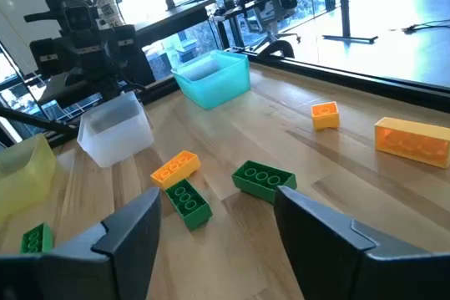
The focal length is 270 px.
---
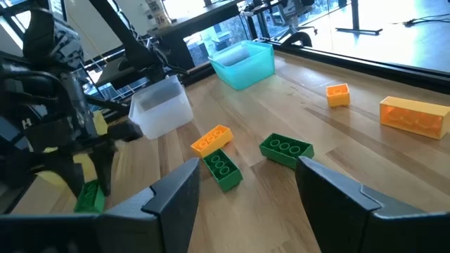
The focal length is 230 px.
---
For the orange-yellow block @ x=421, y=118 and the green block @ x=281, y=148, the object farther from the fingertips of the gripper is the orange-yellow block.
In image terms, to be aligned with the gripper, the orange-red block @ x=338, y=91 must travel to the left.
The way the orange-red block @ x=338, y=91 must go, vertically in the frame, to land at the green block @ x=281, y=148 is down.
